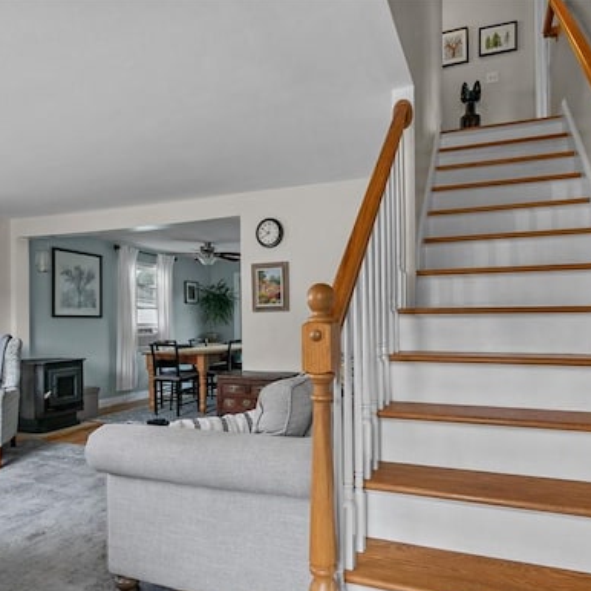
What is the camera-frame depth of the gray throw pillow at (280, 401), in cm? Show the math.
Edges: (287, 377), (287, 436)
True size parallel to the image plane ~ 24.1 cm
Size in pixels = 436 - 377 = 59 px
Focal length ~ 470 px
Depth = focal length * true size / size in pixels = 470 * 24.1 / 59 = 192.0 cm
